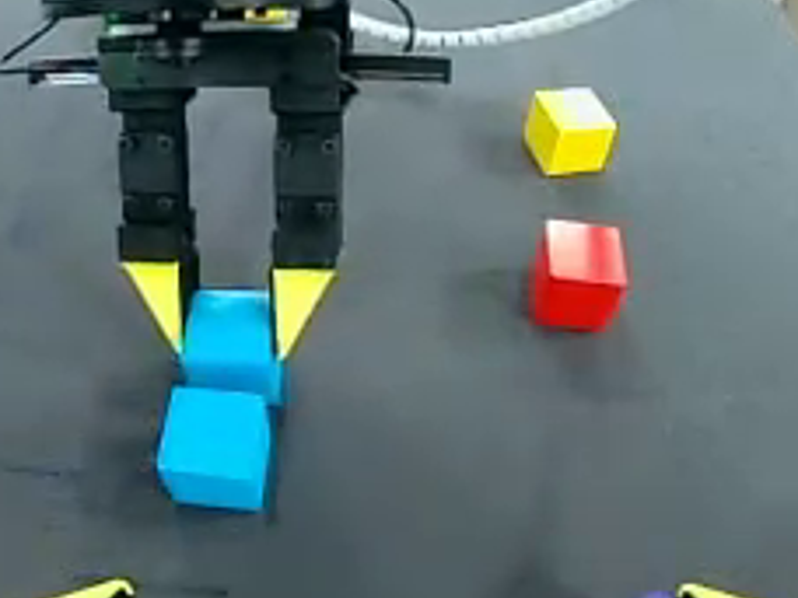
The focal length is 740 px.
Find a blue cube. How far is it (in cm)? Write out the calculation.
Position in the image: (215, 449)
Endpoints: (208, 504), (222, 392)
Apparent size = √((222 - 208)² + (504 - 392)²) = 113 px
Physical size ≈ 3.5 cm
Distance = focal length × physical size / apparent size = 740 × 3.5 / 113 = 22.9 cm
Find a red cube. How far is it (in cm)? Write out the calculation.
Position in the image: (582, 257)
Endpoints: (573, 326), (585, 226)
Apparent size = √((585 - 573)² + (326 - 226)²) = 101 px
Physical size ≈ 4.0 cm
Distance = focal length × physical size / apparent size = 740 × 4.0 / 101 = 29.3 cm
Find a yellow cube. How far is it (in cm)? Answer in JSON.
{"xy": [565, 134], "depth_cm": 32.0}
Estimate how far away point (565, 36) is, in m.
0.42
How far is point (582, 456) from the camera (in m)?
0.26
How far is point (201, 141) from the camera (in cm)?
34.0
